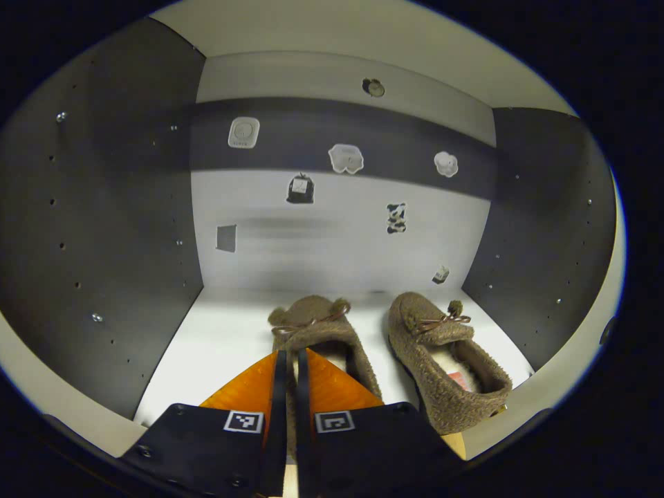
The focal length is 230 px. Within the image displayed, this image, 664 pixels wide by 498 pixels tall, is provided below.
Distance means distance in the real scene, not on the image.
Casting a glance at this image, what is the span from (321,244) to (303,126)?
0.184 meters

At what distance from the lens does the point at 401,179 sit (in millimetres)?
284

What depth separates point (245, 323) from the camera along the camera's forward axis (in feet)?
0.850

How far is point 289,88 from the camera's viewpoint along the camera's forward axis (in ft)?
0.665

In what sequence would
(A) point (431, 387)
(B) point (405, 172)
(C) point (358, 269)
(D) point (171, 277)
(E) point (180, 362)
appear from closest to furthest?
(A) point (431, 387), (E) point (180, 362), (D) point (171, 277), (B) point (405, 172), (C) point (358, 269)

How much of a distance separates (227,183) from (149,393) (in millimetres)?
300

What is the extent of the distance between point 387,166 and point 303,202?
127 mm

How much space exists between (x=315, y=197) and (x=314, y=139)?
0.087 metres

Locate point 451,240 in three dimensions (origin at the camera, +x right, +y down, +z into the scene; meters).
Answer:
(0.210, -0.017, 0.346)

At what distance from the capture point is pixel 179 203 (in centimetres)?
21.9

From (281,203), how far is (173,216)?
0.457 ft

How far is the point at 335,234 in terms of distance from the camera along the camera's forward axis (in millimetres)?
311

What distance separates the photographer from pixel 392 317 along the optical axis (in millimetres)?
247

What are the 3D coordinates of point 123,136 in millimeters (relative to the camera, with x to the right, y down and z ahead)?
(-158, -106, 92)

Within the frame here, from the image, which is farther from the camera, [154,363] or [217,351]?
[217,351]

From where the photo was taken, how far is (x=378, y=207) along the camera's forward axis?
300 millimetres

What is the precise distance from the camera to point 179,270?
0.230 meters

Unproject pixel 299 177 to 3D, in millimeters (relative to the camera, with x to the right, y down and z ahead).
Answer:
(-38, -103, 264)

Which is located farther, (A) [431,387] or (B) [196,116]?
(B) [196,116]

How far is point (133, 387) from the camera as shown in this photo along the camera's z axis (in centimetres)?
9.5

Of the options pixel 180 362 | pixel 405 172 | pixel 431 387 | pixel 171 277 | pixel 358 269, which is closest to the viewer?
pixel 431 387

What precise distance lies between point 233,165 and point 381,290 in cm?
32.2

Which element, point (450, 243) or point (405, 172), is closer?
point (405, 172)
